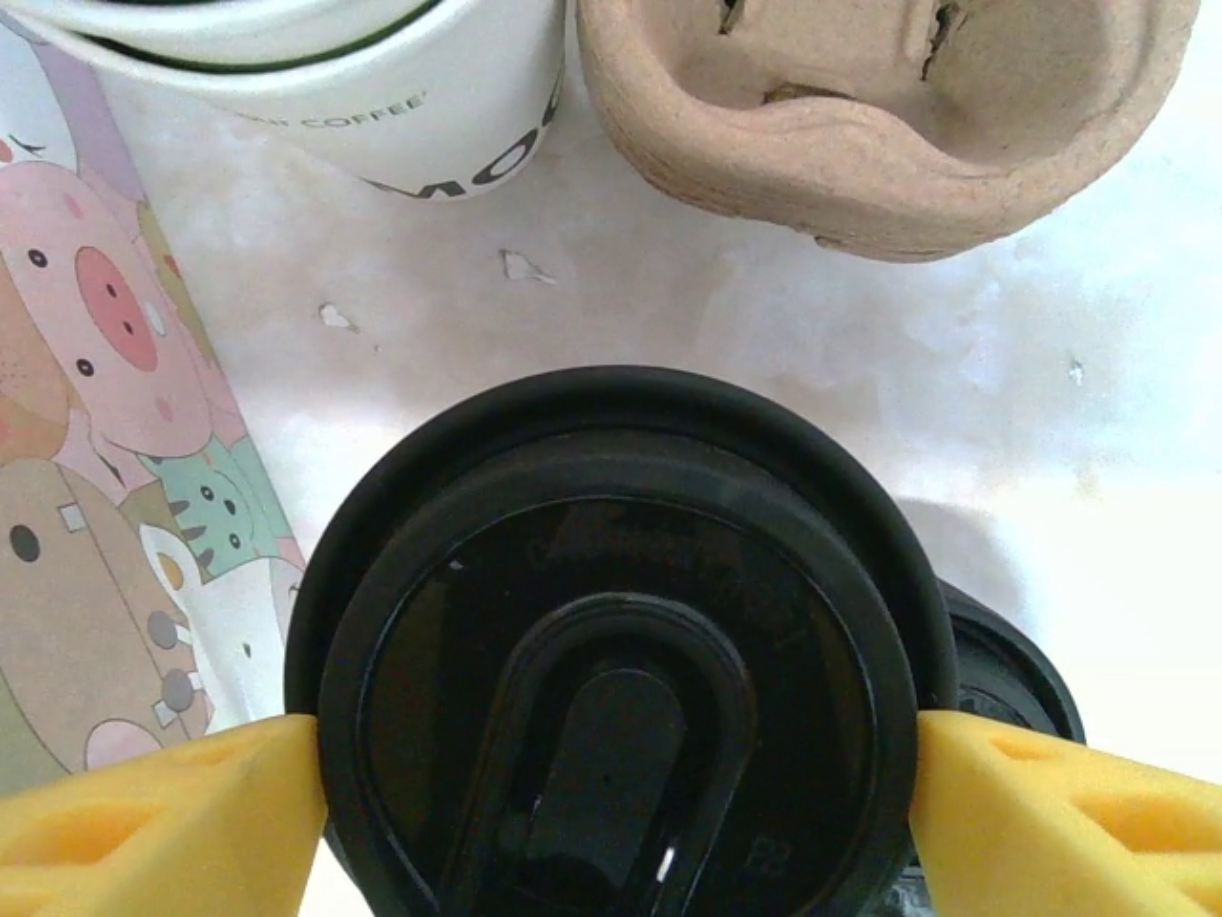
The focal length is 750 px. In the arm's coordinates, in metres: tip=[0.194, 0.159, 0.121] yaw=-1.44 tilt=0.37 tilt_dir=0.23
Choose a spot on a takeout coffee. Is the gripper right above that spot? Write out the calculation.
Takeout coffee: at (621, 631)
Where the gripper would land: (616, 750)
Error right in the image ≈ 0.001 m
Error up in the image ≈ 0.018 m
Image right, in the arm's axes = (cos(yaw), sin(yaw)) = (cos(-1.44), sin(-1.44)) = (0.130, -0.991)
Image up, in the arm's axes = (-sin(yaw), cos(yaw)) = (0.991, 0.130)
Move = error right · image right + error up · image up = 0.001 · (0.130, -0.991) + 0.018 · (0.991, 0.130) = (0.018, 0.001) m
New position = tip + move = (0.194, 0.159) + (0.018, 0.001) = (0.212, 0.160) m
Length of the move = √(0.018² + 0.001²) = 0.018 m
Lined up (within 0.02 m)? 0.018 < 0.02, so yes
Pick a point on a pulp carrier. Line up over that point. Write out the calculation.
Pulp carrier: at (879, 134)
Where the gripper would land: (616, 750)
Error right in the image ≈ 0.043 m
Error up in the image ≈ 0.087 m
Image right, in the arm's axes = (cos(yaw), sin(yaw)) = (cos(-1.44), sin(-1.44)) = (0.130, -0.991)
Image up, in the arm's axes = (-sin(yaw), cos(yaw)) = (0.991, 0.130)
Move = error right · image right + error up · image up = 0.043 · (0.130, -0.991) + 0.087 · (0.991, 0.130) = (0.092, -0.031) m
New position = tip + move = (0.194, 0.159) + (0.092, -0.031) = (0.286, 0.128) m
Length of the move = √(0.092² + (-0.031)²) = 0.097 m
Lined up before moving (within 0.02 m)? 0.097 ≥ 0.02, so no
